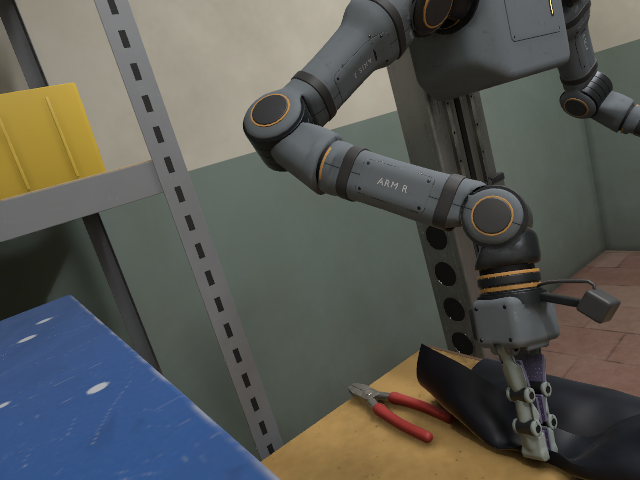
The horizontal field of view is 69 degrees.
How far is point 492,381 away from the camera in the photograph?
613mm

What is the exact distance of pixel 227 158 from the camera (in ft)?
4.856

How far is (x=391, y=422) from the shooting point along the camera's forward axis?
0.590 m

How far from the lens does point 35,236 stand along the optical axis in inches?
46.90

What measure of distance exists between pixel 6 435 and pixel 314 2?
5.724 feet

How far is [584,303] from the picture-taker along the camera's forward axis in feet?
1.390

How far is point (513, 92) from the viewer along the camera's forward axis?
2.320 meters

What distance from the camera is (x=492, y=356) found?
1051 mm

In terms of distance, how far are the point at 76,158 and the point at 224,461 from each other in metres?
0.599

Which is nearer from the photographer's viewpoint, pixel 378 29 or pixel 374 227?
pixel 378 29

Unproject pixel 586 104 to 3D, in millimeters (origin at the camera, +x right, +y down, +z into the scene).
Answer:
(623, -317, 1096)

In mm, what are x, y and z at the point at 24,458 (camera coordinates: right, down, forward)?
(-95, 70, 151)

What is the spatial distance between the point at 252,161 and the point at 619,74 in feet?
6.998

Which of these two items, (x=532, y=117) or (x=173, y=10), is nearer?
(x=173, y=10)

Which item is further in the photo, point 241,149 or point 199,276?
point 241,149

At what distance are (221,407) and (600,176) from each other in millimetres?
2488

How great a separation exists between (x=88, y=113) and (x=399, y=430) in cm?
114.0

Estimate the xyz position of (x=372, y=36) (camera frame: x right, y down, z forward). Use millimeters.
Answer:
(75, -289, 666)

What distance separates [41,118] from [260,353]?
110.8 centimetres

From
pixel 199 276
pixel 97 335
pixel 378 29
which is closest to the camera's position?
pixel 97 335

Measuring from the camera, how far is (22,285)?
1.177m

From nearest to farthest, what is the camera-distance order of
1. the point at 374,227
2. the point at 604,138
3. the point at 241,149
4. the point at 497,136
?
the point at 241,149 → the point at 374,227 → the point at 497,136 → the point at 604,138

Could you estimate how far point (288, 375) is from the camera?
1.614m
